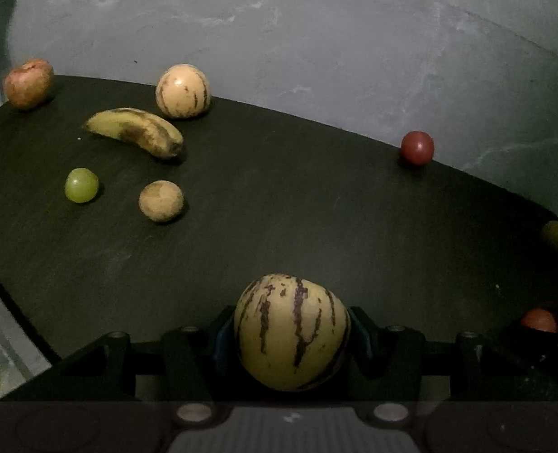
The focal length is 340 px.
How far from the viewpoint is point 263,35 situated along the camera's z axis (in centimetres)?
27.2

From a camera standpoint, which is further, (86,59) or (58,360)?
(86,59)

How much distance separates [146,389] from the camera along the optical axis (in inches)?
5.76

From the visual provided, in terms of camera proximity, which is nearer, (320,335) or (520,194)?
(320,335)

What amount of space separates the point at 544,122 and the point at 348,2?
8.00 inches

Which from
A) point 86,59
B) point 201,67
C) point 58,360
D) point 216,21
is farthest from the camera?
point 86,59

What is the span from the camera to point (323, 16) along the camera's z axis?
0.794ft

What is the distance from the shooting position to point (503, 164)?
10.68 inches

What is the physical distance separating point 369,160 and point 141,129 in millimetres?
193

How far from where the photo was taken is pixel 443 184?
0.894 ft

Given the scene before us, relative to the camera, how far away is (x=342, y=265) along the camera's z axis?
20.7 centimetres

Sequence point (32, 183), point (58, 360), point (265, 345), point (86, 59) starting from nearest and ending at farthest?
point (265, 345), point (58, 360), point (32, 183), point (86, 59)

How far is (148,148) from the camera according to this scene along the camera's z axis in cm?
24.4

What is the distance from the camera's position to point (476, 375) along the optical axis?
2.62 inches

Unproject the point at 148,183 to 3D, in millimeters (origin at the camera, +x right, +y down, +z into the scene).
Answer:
(-100, -33, 241)

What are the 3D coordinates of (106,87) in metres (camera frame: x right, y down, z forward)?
(-0.211, -0.168, 0.344)

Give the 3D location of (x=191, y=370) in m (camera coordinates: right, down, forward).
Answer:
(-0.024, 0.039, 0.083)

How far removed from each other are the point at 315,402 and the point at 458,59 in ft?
0.886

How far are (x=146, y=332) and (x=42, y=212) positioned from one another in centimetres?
13.8

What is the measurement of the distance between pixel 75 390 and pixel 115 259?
5.63 inches

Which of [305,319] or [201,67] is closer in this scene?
[305,319]

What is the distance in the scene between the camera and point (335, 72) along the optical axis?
0.909 ft

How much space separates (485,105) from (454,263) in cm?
14.7
